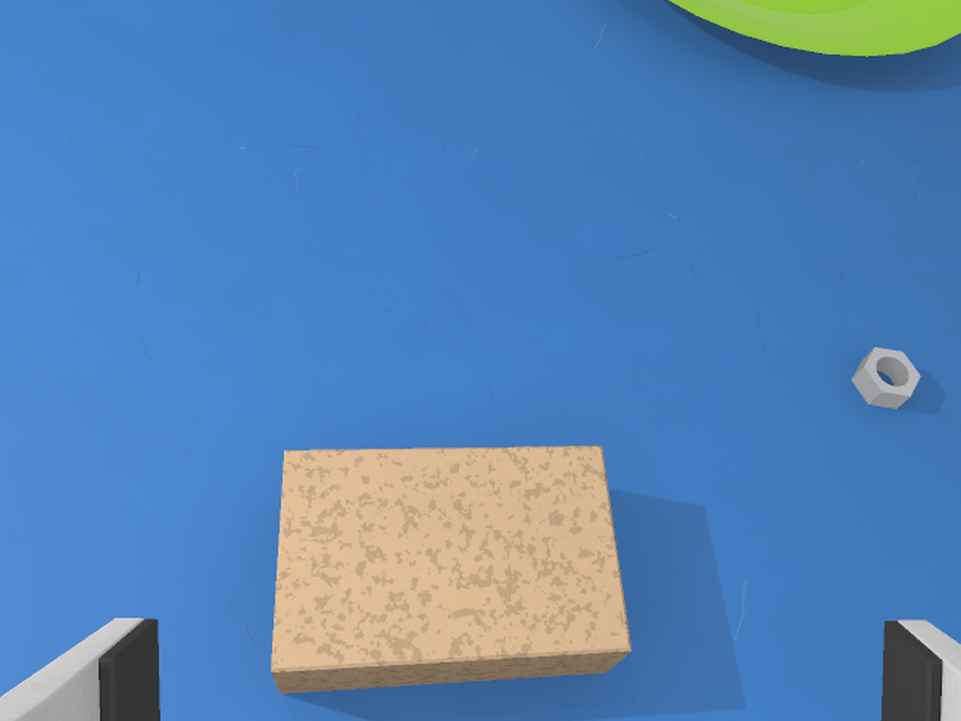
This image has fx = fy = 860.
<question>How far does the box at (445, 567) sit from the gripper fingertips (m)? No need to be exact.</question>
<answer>0.11 metres</answer>
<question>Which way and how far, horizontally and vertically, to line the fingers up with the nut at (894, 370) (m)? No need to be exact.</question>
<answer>0.14 metres right, then 0.03 metres up</answer>
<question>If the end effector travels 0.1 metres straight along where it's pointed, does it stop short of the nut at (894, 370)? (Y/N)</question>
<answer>Y</answer>
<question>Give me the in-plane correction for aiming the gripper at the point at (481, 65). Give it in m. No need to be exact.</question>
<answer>0.02 metres left, then 0.16 metres up</answer>
